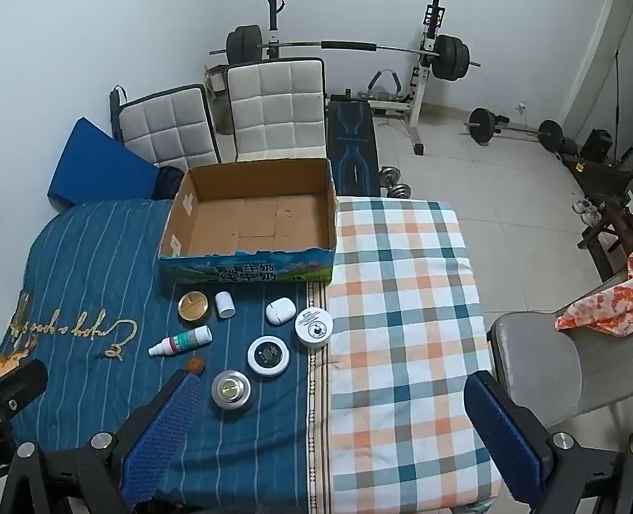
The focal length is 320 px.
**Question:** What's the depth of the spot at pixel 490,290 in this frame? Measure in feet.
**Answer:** 4.4 ft

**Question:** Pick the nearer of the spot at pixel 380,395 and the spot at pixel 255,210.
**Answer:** The spot at pixel 380,395

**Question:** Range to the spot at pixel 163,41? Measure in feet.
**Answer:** 3.7 ft

